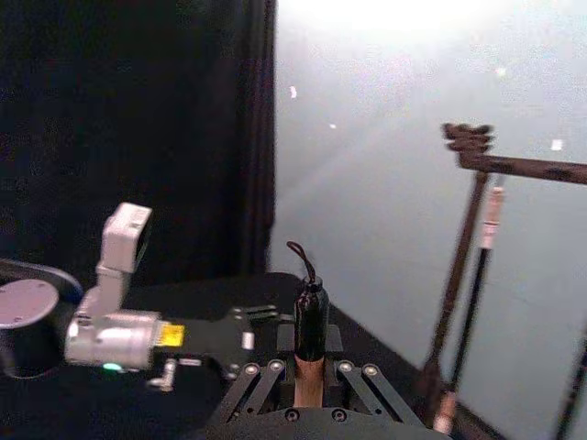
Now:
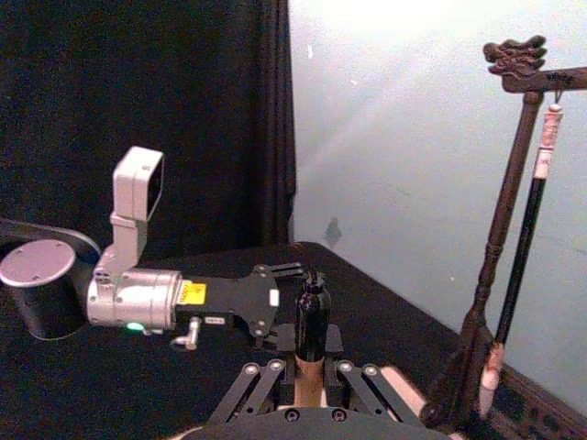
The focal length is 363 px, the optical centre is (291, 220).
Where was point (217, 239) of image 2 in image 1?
[195, 266]
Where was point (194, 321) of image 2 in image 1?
[170, 363]
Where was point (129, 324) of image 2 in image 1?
[106, 365]
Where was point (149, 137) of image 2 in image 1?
[132, 164]
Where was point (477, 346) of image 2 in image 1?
[433, 392]
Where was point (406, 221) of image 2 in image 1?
[377, 261]
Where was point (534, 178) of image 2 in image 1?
[480, 248]
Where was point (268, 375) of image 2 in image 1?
on the gripper
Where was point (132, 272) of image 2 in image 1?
[113, 314]
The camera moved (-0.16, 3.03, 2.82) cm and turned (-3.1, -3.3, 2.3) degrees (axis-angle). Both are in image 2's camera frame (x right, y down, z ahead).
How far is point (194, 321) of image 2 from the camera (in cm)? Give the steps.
Match in image 1: (170, 363)
Lens distortion: small
Without the rotation = (170, 363) rotated by (3.1, 3.3, -2.3) degrees = (200, 343)
Shift in y = 343 - 321 = 22 px
Pixels from centre = 343 - 220 = 123 px
Depth = (focal length · move down - pixels from centre · move ahead) / shift = (363 · 3.03 - 123 · 2.82) / 22 = (1099.89 - 346.86) / 22 = 753.03 / 22 = 34.2 cm
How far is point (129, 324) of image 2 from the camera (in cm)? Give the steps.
Match in image 1: (106, 365)
Lens distortion: small
Without the rotation = (106, 365) rotated by (3.1, 3.3, -2.3) degrees = (140, 346)
Shift in y = 346 - 324 = 22 px
Pixels from centre = 346 - 220 = 126 px
Depth = (focal length · move down - pixels from centre · move ahead) / shift = (363 · 3.03 - 126 · 2.82) / 22 = (1099.89 - 355.32) / 22 = 744.57 / 22 = 33.8 cm
